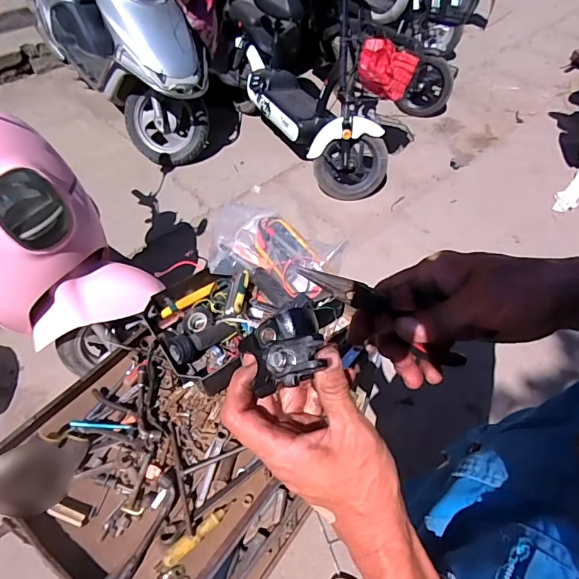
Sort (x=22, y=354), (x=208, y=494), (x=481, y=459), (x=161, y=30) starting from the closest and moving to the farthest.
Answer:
(x=481, y=459) → (x=208, y=494) → (x=22, y=354) → (x=161, y=30)

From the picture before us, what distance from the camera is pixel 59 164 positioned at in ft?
3.705

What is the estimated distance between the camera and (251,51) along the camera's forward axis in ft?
6.788

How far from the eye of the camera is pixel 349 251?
2.010 meters

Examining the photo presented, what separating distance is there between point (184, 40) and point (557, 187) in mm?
1816

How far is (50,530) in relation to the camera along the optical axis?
63.4cm

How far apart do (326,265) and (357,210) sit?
1.310 m

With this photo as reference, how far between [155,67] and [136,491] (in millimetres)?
1654

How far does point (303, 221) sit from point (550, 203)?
1.132 metres

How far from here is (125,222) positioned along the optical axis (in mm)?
1900

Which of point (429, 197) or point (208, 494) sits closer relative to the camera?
point (208, 494)

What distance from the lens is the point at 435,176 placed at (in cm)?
213.5

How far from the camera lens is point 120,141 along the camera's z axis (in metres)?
2.206

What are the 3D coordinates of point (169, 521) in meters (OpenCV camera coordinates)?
(-0.179, 0.349, 0.646)

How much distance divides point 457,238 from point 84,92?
209.8cm

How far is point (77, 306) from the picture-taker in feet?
4.013

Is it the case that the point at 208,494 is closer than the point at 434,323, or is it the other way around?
the point at 434,323

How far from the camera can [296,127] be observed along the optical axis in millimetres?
1929

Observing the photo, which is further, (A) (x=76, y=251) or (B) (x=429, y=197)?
(B) (x=429, y=197)

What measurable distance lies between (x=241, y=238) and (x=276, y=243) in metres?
0.073

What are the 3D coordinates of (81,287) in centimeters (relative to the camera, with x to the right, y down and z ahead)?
(-58.8, -0.4, 121.4)

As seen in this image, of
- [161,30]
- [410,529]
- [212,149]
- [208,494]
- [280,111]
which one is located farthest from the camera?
[212,149]

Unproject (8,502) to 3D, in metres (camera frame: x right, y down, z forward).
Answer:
(-0.415, 0.314, 0.635)
